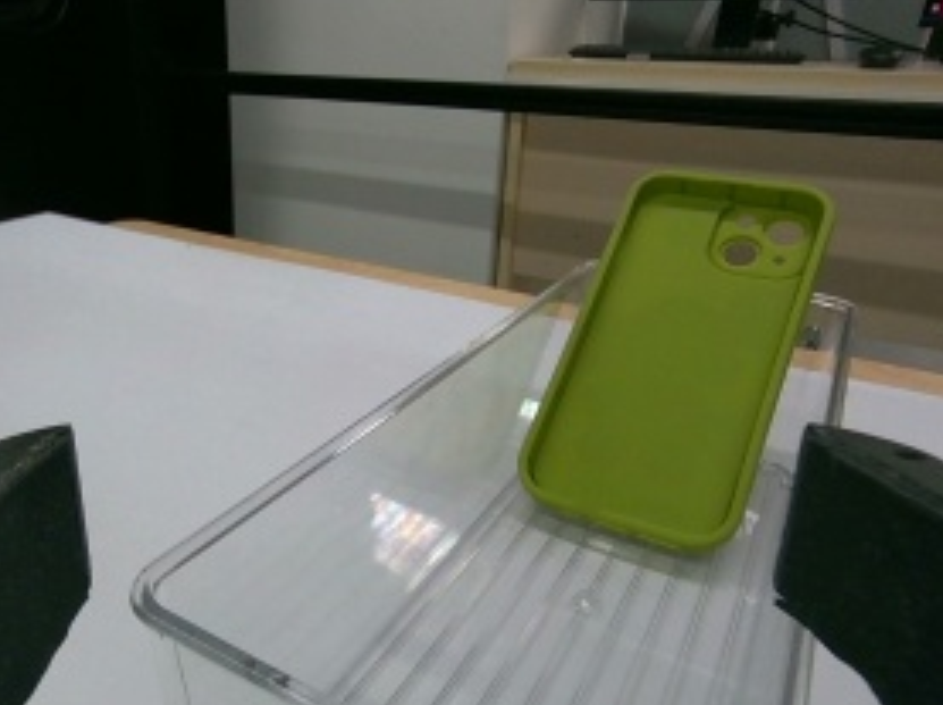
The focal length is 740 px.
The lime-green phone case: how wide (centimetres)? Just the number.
7.4
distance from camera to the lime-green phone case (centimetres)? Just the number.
26.5
